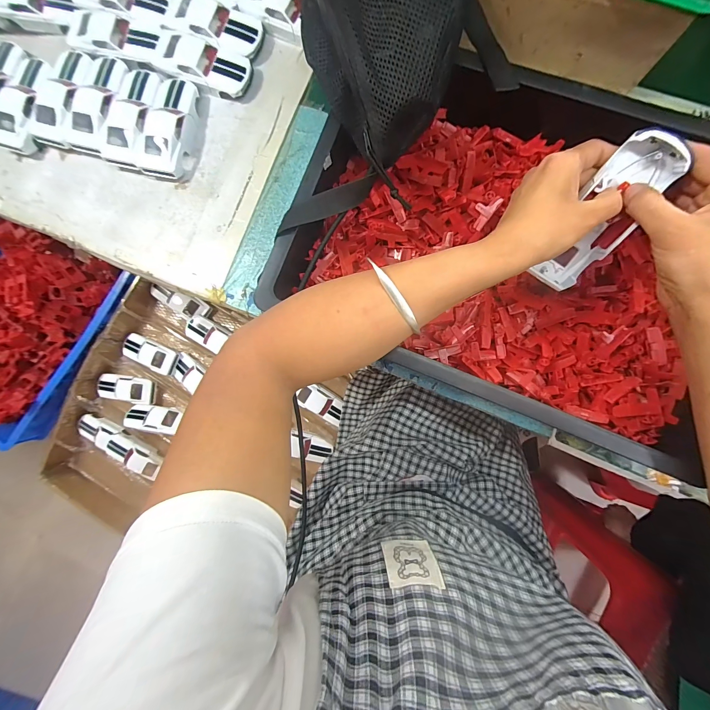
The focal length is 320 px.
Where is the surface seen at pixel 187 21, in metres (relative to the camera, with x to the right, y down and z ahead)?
(-0.216, -0.431, 0.409)

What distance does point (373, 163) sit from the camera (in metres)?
0.299

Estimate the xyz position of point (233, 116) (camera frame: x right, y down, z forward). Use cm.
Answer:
(-16.4, -32.2, 42.7)

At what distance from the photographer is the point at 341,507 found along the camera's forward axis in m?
0.432

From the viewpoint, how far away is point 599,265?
336 millimetres

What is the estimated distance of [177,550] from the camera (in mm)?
136

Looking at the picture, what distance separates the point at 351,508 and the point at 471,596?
24.7cm

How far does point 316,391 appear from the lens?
61.5 centimetres

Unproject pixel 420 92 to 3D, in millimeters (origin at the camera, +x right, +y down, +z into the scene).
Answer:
(56, -224, 270)

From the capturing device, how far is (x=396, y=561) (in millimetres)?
226

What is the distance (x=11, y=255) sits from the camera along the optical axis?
582 mm

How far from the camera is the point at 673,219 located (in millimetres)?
234

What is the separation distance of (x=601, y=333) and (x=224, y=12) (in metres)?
0.607

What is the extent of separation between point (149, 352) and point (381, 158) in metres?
0.590

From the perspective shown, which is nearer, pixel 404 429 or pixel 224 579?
pixel 224 579

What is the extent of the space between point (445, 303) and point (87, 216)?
0.498 meters

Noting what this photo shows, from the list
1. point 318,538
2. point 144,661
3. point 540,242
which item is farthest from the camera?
point 318,538

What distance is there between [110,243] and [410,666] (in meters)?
0.543

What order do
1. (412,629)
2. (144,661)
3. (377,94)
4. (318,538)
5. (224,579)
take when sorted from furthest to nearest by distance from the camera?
(318,538), (377,94), (412,629), (224,579), (144,661)

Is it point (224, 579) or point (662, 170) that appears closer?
point (224, 579)

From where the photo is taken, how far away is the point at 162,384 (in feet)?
2.158

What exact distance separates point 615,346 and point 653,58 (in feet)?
1.019

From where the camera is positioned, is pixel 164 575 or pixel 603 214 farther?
pixel 603 214
